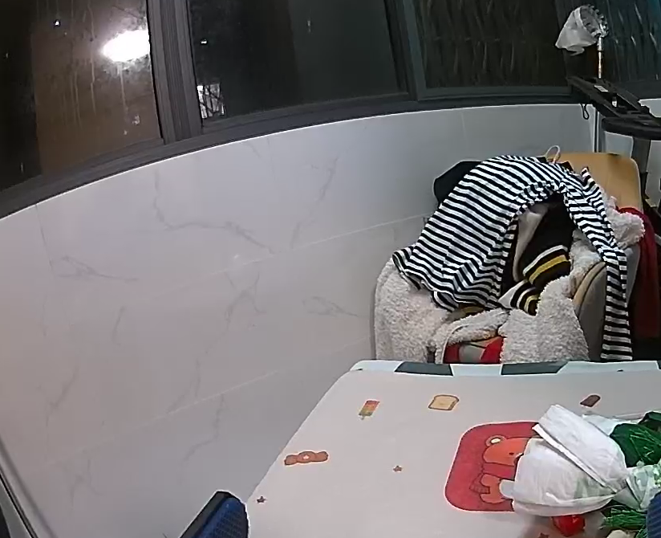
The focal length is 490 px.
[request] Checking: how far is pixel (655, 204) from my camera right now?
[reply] Around 1.172 m.
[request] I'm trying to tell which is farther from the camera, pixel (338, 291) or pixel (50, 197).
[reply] Probably pixel (338, 291).
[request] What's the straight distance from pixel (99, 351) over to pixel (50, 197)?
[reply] Close to 0.387 m.
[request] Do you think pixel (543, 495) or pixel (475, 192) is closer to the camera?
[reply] Pixel (543, 495) sits closer.
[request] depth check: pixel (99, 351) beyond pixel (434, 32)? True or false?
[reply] false
